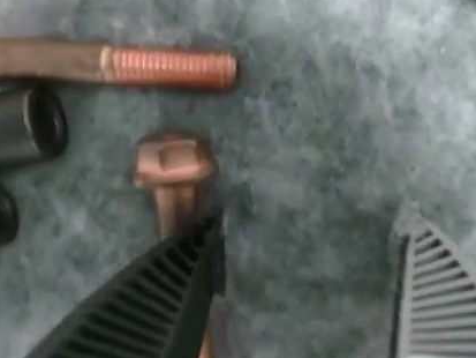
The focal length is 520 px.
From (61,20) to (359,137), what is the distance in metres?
0.074

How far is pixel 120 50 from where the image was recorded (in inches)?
4.44

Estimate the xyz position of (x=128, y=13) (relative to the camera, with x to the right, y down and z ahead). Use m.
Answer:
(-0.025, -0.038, 0.117)

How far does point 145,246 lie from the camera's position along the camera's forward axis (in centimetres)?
12.7

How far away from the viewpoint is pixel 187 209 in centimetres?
12.0

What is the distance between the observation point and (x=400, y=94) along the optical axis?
111 mm

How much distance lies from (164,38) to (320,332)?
0.078m

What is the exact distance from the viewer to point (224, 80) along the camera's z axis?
4.38 inches

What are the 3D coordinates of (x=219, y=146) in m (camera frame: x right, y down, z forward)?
(-0.004, -0.008, 0.120)

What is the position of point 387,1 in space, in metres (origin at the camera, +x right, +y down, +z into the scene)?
(0.032, -0.038, 0.107)

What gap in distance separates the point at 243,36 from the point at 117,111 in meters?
0.034

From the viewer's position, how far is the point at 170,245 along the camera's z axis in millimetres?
115

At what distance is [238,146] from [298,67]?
2.3cm

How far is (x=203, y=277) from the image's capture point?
112 mm

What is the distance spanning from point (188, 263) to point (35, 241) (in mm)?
46

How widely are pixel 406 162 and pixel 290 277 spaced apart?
38 mm

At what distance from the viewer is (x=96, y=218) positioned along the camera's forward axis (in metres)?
0.128

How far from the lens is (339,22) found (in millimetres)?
110
